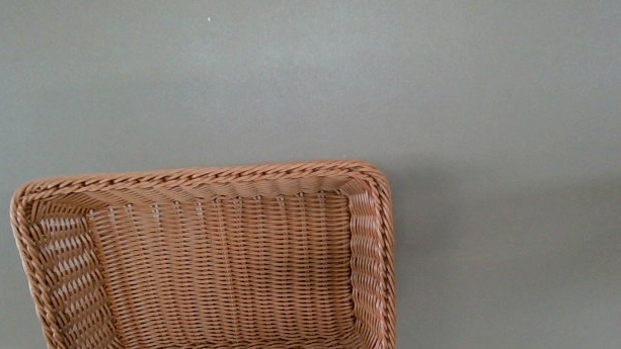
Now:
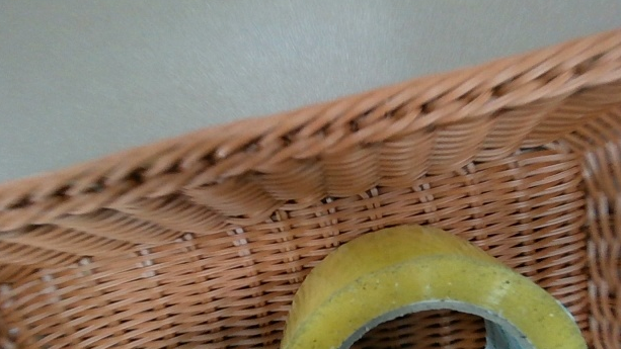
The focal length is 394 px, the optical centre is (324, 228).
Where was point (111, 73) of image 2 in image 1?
[156, 128]
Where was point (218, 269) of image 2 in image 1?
[187, 219]
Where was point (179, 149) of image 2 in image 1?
[180, 172]
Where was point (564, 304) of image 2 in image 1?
[340, 262]
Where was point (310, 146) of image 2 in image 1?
[223, 179]
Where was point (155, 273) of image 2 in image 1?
[159, 216]
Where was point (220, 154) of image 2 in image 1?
[193, 176]
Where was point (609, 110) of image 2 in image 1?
[343, 182]
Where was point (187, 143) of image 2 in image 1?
[183, 171]
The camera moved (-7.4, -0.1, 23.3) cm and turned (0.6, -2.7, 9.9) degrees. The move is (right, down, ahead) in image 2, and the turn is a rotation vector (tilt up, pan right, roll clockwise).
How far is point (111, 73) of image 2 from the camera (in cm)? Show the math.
Same point in image 1: (156, 128)
Lens distortion: small
With the camera's turn undone = (156, 128) rotated by (-0.6, 2.7, -9.9) degrees = (164, 162)
Disparity in y = 162 - 73 = 89 px
Pixels from centre = 162 - 228 = -66 px
Depth = (focal length * move down - pixels from centre * move ahead) / disparity = (394 * (-0.1) - (-66) * 23.3) / 89 = (-39.4 - (-1537.8)) / 89 = 1498.4 / 89 = 16.8 cm
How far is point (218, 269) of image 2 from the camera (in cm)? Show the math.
Same point in image 1: (187, 219)
Lens distortion: small
With the camera's turn undone = (187, 219) rotated by (-0.6, 2.7, -9.9) degrees = (208, 245)
Disparity in y = 245 - 269 = -24 px
Pixels from centre = 245 - 228 = 17 px
Depth = (focal length * move down - pixels from centre * move ahead) / disparity = (394 * (-0.1) - 17 * 23.3) / (-24) = (-39.4 - 396.1) / (-24) = -435.5 / (-24) = 18.1 cm
